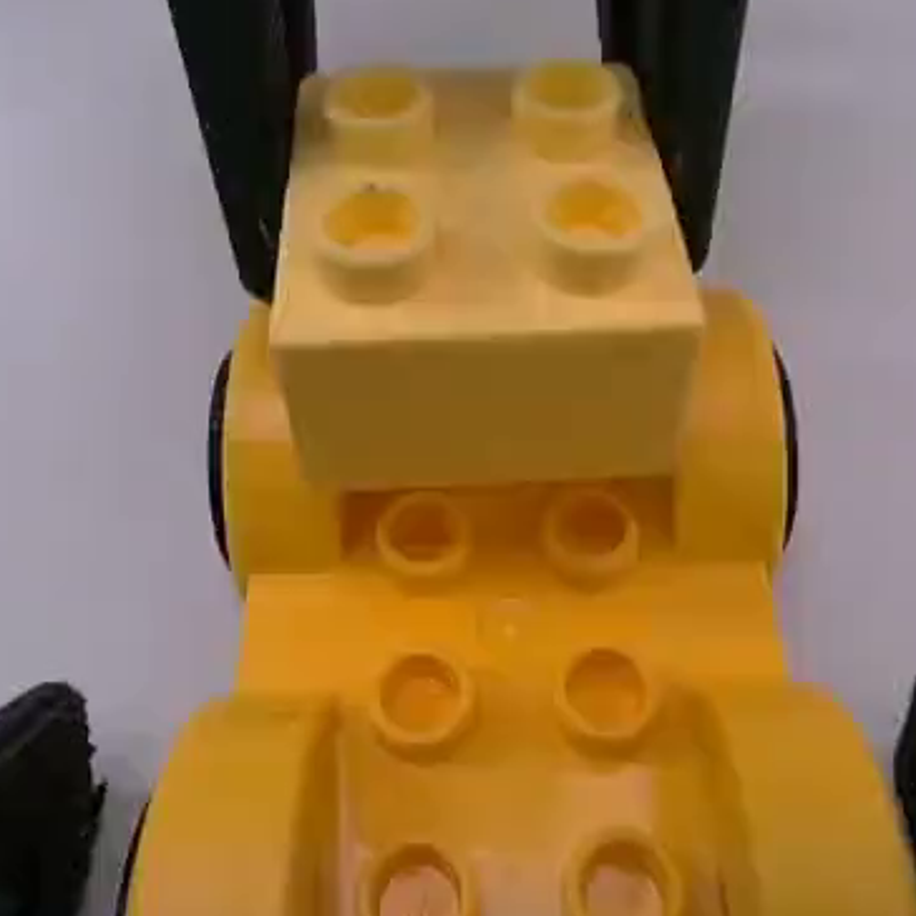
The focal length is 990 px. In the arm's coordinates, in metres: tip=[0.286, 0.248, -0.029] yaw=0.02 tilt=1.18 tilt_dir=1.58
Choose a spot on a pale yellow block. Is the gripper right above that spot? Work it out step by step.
Pale yellow block: at (486, 310)
Where the gripper would land: (501, 733)
Error right in the image ≈ -0.001 m
Error up in the image ≈ 0.015 m
Image right, in the arm's axes = (cos(yaw), sin(yaw)) = (cos(0.02), sin(0.02)) = (1.000, 0.020)
Image up, in the arm's axes = (-sin(yaw), cos(yaw)) = (-0.020, 1.000)
Move = error right × image right + error up × image up = -0.001 × (1.000, 0.020) + 0.015 × (-0.020, 1.000) = (-0.001, 0.015) m
Target = tip + move = (0.286, 0.248) + (-0.001, 0.015) = (0.285, 0.263) m
Distance to move = √((-0.001)² + 0.015²) = 0.015 m
Lined up (within 0.02 m)? 0.015 < 0.02, so yes
